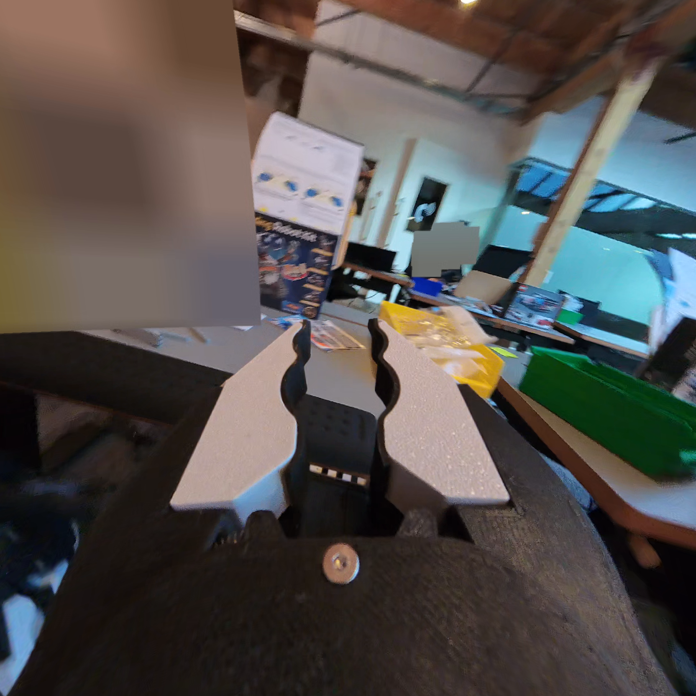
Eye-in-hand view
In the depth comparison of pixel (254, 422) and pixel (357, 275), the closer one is pixel (254, 422).
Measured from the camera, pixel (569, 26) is 3198 mm away.
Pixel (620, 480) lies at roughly 462 mm from the camera.
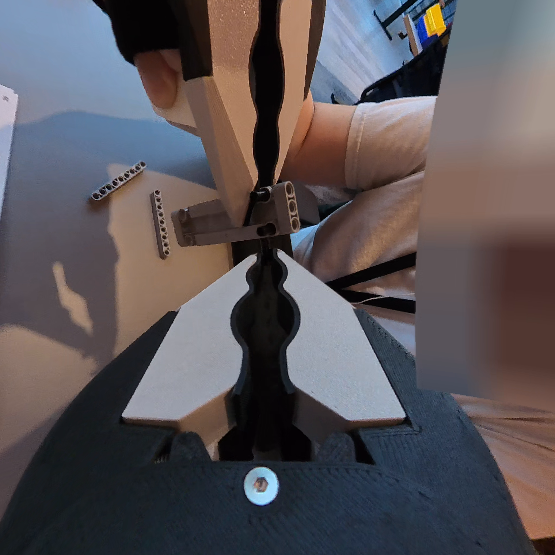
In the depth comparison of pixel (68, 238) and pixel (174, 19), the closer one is pixel (174, 19).
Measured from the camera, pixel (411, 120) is 335 mm away.
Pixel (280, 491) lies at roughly 49 mm from the camera.
